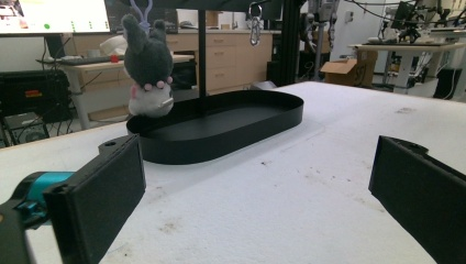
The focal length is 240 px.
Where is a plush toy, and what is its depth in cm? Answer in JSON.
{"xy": [147, 56], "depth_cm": 28.9}
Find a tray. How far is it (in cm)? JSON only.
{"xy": [212, 124], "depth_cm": 38.2}
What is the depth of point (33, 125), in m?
1.334
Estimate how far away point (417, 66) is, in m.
2.360
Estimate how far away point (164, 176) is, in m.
0.239
